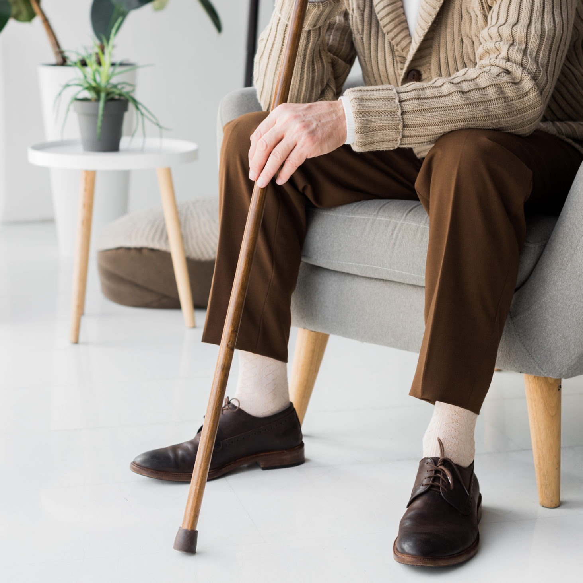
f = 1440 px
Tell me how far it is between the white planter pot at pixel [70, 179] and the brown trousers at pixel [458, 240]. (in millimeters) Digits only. 1936
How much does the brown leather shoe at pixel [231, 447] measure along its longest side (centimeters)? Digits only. 28.5
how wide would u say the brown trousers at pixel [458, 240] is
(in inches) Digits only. 14.4
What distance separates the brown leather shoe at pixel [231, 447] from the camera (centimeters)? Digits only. 238.0
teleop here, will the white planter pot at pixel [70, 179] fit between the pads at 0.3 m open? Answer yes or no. yes
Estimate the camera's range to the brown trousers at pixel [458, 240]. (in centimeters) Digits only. 213.0
